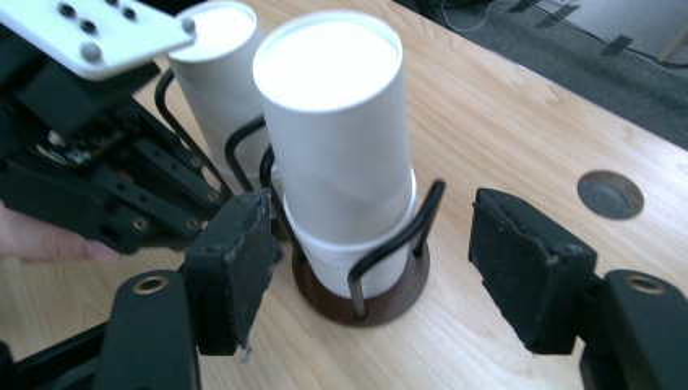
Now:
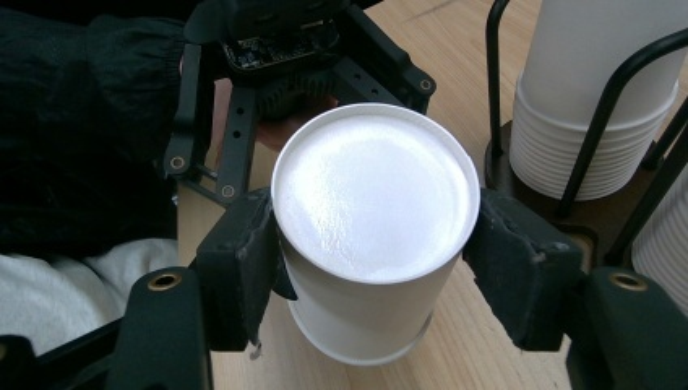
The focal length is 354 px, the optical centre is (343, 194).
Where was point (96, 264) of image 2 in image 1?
out of view
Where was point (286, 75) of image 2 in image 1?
moved
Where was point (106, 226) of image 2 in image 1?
out of view
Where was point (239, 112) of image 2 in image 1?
moved
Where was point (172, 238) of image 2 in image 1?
out of view
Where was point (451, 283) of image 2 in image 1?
hidden
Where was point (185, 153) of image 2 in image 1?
moved
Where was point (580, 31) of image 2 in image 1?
[206, 119]
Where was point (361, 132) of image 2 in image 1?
out of view
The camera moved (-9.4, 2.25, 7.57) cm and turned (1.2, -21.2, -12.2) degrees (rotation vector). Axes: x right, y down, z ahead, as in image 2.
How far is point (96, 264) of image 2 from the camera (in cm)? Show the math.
Same point in image 1: out of view, so can't triangulate
Estimated depth ≈ 31.7 cm
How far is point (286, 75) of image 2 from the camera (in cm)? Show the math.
Same point in image 1: it moved, so can't triangulate
Estimated depth ≈ 15.4 cm
